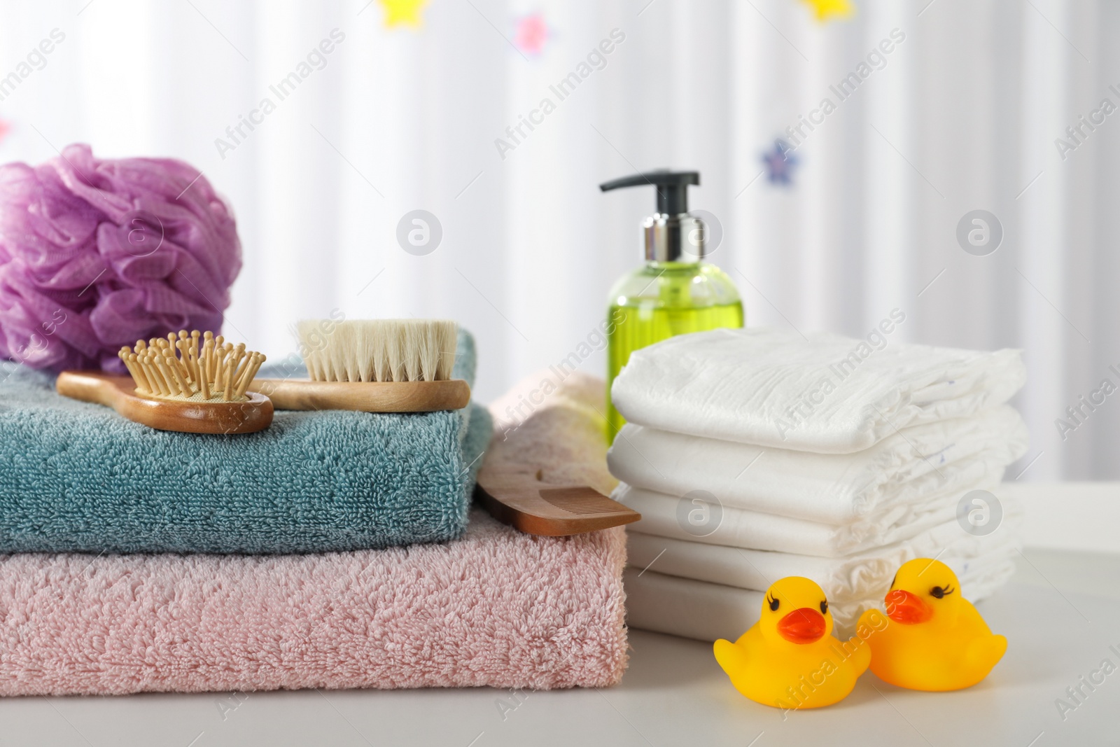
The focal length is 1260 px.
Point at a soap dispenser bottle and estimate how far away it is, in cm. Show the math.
Position in the image: (666, 280)
Endpoints: (613, 439), (689, 173)
Size in the image = sqrt((689 - 613)^2 + (439 - 173)^2) = 277 px
Actual size ≈ 16.2 cm
Distance from the camera = focal length * actual size / size in the image = 1260 * 16.2 / 277 = 73.7 cm
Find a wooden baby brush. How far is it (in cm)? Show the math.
Position in the image: (374, 369)
Endpoints: (253, 382), (453, 362)
Size in the image = sqrt((453 - 253)^2 + (382 - 362)^2) = 201 px
Actual size ≈ 8.8 cm
Distance from the camera = focal length * actual size / size in the image = 1260 * 8.8 / 201 = 55.2 cm
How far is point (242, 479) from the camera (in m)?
0.52
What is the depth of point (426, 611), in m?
0.51
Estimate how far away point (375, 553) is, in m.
0.53
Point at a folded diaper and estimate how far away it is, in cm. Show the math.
Position in the image: (822, 472)
Endpoints: (617, 476), (1024, 453)
Size in the image = sqrt((1024 - 617)^2 + (476 - 453)^2) = 408 px
Actual size ≈ 18.4 cm
Distance from the camera = focal length * actual size / size in the image = 1260 * 18.4 / 408 = 56.8 cm
